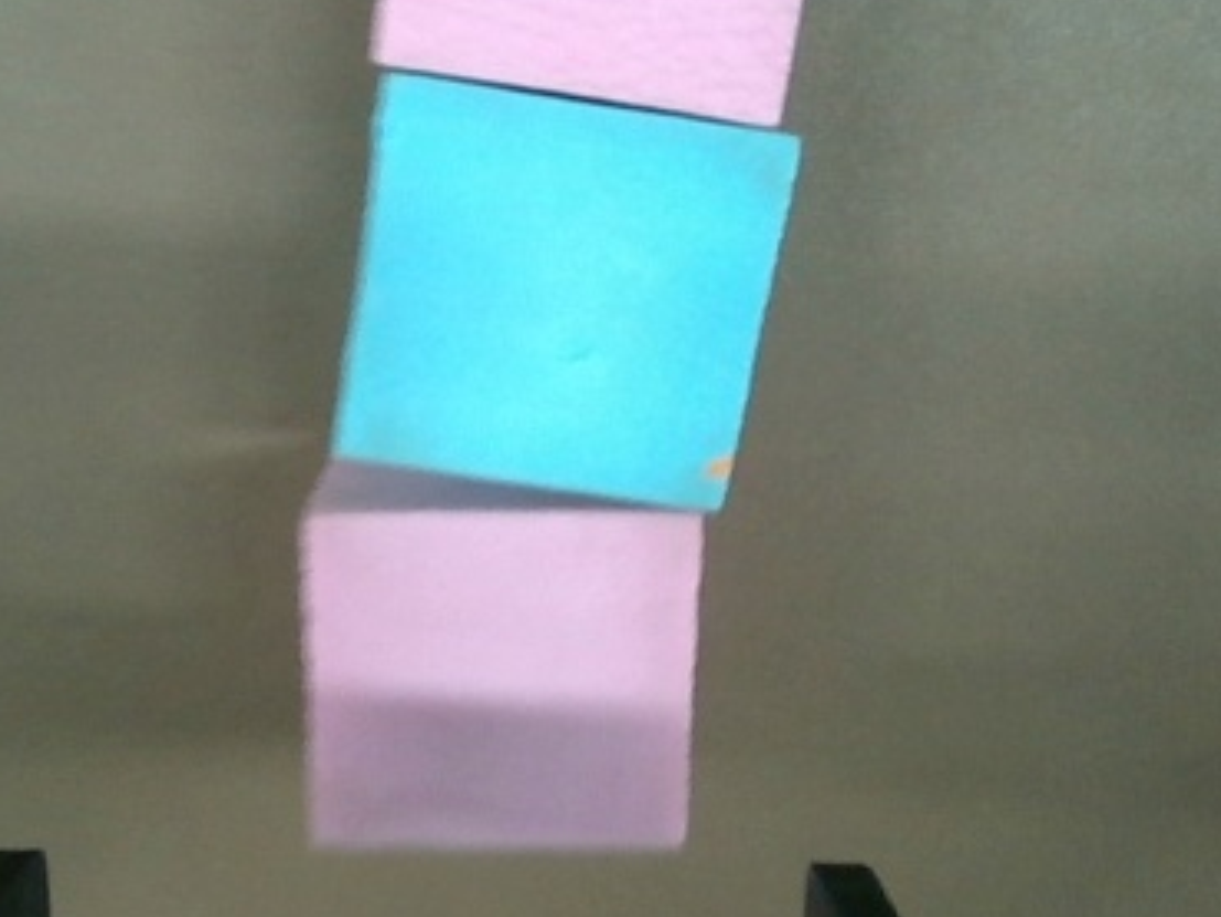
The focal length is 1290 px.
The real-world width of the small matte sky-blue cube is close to 6 centimetres.
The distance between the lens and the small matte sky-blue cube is 19 centimetres.
